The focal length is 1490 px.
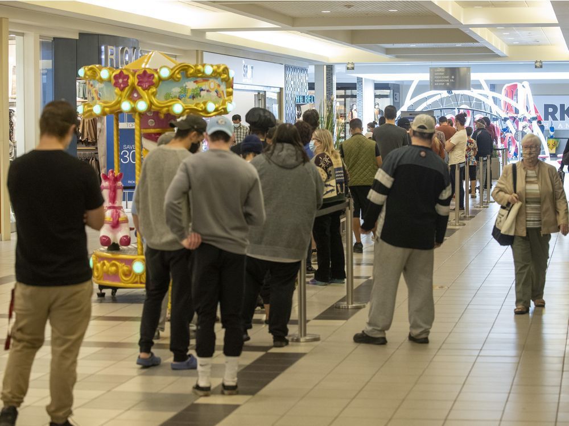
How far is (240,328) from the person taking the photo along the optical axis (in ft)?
25.7

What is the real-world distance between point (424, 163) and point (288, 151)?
900 millimetres

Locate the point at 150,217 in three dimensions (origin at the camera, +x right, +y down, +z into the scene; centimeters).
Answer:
(-77, 3, 862)

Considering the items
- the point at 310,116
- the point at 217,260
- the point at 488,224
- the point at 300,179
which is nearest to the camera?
the point at 217,260

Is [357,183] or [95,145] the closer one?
[357,183]

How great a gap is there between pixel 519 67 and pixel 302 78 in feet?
43.8

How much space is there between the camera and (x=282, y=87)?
38581mm

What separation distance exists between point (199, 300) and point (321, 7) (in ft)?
55.7

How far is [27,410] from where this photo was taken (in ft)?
24.3

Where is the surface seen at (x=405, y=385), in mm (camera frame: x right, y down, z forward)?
(661, 942, 8117)

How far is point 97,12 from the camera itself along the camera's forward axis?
21546 millimetres

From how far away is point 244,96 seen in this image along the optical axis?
117 ft

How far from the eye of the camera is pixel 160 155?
342 inches

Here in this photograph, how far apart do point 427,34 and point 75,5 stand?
13247 millimetres

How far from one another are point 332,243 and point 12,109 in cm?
918

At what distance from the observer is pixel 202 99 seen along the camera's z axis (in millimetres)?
11913

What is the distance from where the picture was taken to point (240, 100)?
116 feet

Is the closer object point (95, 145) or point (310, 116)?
point (310, 116)

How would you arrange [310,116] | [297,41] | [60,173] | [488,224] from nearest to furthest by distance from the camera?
[60,173] < [310,116] < [488,224] < [297,41]

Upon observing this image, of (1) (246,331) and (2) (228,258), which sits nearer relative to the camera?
(2) (228,258)

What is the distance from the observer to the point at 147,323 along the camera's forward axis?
28.8 feet

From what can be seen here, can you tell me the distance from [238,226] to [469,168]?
22.0 m

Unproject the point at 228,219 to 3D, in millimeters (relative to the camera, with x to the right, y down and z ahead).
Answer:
(-286, 33, 7618)
